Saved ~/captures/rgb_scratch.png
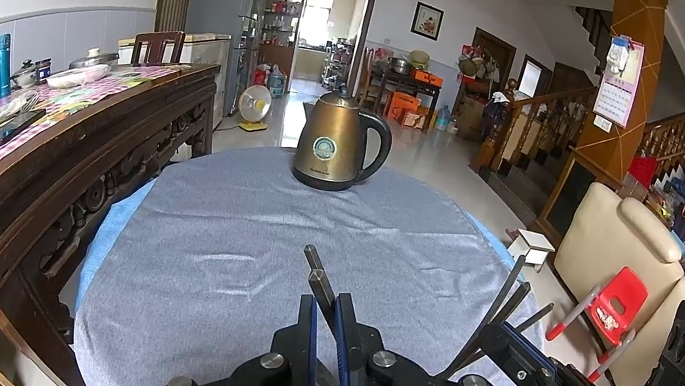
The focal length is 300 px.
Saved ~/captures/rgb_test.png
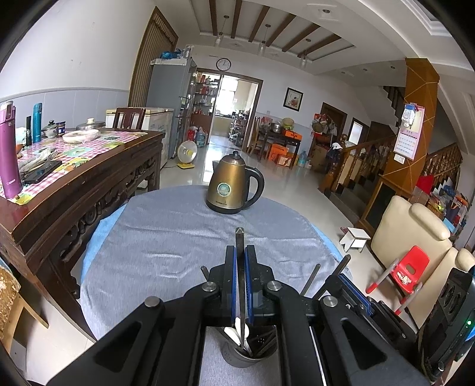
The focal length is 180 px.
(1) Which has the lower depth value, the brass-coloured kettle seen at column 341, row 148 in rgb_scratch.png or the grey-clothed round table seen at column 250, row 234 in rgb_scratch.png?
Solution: The grey-clothed round table
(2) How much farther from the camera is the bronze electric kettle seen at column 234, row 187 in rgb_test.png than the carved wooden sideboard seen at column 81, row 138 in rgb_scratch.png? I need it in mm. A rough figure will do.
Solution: 358 millimetres
